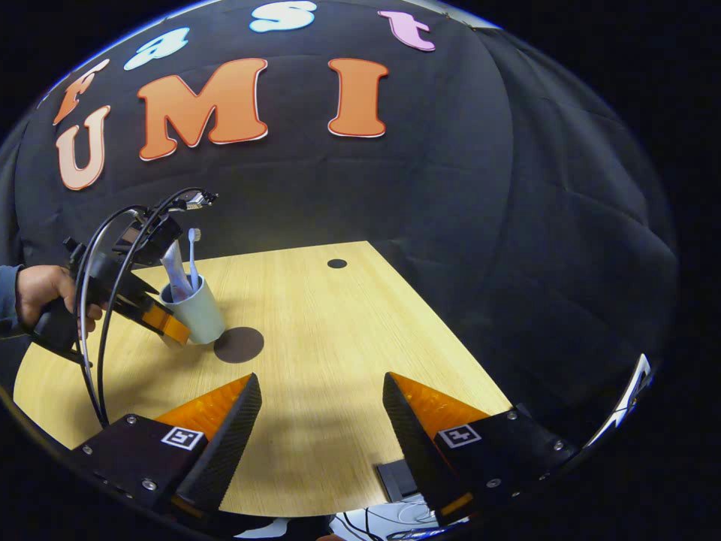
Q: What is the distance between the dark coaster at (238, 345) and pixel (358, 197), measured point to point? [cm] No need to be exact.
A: 54 cm.
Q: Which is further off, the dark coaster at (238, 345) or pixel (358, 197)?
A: Pixel (358, 197).
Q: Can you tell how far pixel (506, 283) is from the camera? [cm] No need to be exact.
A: 68 cm.
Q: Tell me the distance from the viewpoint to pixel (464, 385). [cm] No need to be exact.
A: 32 cm.
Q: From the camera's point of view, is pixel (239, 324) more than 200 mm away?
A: Yes.
